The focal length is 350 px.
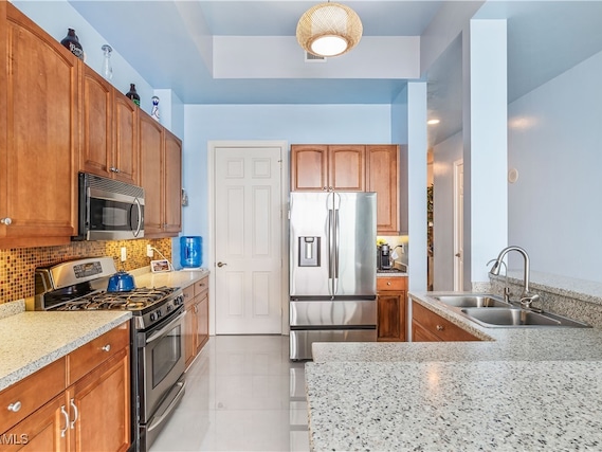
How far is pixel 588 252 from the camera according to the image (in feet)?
10.5

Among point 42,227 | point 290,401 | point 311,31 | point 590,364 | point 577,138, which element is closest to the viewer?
point 590,364

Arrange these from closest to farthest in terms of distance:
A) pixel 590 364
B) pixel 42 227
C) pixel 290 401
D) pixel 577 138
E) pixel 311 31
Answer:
pixel 590 364 < pixel 42 227 < pixel 311 31 < pixel 290 401 < pixel 577 138

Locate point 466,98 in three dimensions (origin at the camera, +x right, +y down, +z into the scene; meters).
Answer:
(1.13, -0.87, 2.41)

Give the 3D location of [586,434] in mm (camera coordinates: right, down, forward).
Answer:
(503, 368, 621)

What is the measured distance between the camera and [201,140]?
4140 millimetres

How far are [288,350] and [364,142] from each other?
2.52 m

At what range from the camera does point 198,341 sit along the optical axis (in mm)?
3287

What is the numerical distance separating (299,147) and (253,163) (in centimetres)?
63

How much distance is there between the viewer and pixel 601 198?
121 inches

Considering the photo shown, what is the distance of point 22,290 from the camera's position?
183 cm

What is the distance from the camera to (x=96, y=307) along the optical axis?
192cm

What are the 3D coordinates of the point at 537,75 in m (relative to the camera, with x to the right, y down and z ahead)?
(2.35, -1.49, 3.49)

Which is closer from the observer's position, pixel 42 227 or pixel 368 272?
pixel 42 227

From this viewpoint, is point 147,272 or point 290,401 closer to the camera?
point 290,401

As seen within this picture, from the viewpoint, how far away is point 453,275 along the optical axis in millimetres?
5275

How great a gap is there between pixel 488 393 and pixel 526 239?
3923 mm

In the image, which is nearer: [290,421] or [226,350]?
[290,421]

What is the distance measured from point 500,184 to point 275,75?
2.24 metres

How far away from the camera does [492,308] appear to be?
77.3 inches

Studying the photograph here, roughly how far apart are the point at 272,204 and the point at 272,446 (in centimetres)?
257

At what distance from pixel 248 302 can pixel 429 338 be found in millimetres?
2490

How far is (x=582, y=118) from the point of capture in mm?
3240
